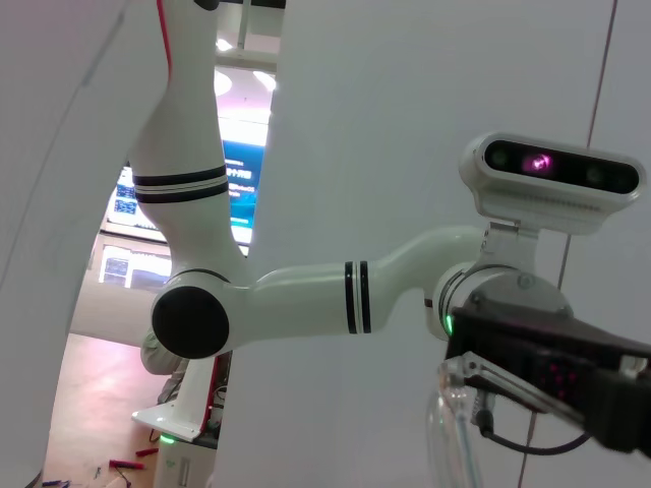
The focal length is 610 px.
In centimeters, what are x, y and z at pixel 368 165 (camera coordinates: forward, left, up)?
(72.1, -4.2, 9.5)

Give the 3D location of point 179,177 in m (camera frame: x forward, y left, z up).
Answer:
(0.436, 0.108, 0.048)

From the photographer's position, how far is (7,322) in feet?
0.822

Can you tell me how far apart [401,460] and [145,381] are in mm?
2653

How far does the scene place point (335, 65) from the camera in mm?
727

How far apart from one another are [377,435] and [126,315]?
131.91 inches

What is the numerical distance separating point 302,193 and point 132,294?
3410 mm

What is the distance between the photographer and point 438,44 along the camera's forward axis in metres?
0.693

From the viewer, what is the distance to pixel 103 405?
281.0 cm

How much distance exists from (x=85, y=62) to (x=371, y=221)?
48.3cm

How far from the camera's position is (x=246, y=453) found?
78.0 centimetres

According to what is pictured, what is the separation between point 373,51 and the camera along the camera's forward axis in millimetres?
714

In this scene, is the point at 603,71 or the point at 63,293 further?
the point at 603,71

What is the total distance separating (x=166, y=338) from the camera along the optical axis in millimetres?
467

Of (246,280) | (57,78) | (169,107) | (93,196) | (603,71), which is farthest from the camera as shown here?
(603,71)

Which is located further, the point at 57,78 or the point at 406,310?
the point at 406,310

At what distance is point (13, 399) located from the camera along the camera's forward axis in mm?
274
